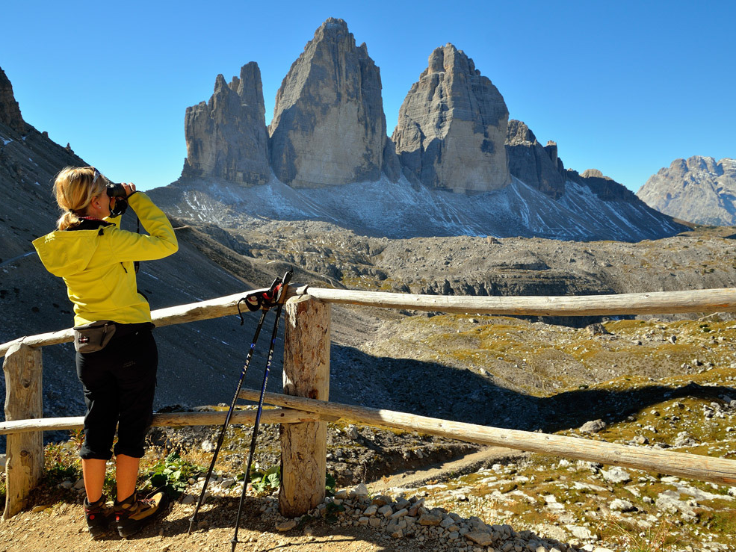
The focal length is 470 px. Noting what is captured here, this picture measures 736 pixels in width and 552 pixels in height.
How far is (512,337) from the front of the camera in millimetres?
39777

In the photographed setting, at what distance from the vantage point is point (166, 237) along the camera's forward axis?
15.7 ft

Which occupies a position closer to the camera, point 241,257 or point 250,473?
point 250,473

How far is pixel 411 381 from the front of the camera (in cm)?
3116

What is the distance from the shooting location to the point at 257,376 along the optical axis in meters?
27.4

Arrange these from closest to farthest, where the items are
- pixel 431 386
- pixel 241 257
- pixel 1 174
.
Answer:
pixel 431 386, pixel 1 174, pixel 241 257

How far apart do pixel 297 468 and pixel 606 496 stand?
507 centimetres

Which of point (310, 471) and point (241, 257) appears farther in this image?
point (241, 257)

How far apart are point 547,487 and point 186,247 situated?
52.1 meters

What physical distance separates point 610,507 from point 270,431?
9362mm

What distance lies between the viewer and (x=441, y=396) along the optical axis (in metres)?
27.9

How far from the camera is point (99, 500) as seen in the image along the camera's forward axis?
5063 mm

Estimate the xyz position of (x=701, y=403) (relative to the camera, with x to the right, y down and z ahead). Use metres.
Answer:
(10.46, 4.01, 14.77)

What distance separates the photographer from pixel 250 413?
16.9 feet

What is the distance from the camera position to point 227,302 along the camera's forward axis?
511 centimetres

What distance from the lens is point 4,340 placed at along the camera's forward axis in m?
19.4

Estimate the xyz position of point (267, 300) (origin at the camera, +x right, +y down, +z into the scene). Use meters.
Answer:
(-1.06, 0.26, 4.92)

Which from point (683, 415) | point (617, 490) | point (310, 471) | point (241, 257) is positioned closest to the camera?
point (310, 471)

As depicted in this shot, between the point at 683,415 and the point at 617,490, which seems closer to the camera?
the point at 617,490

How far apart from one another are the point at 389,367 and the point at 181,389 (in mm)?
16457

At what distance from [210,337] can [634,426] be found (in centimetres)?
2357

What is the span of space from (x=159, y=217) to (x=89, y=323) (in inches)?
48.7

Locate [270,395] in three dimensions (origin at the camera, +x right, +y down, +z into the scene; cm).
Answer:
(-103, 126, 493)
